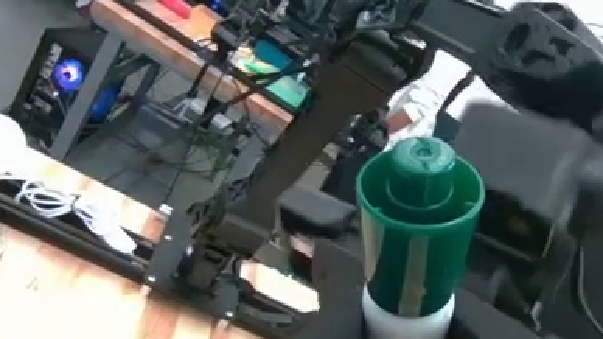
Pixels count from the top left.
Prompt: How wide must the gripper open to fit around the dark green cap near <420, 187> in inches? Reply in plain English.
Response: Best guess: 0.7 inches.

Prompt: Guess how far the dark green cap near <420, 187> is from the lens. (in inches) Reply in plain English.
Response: The depth is 2.8 inches.

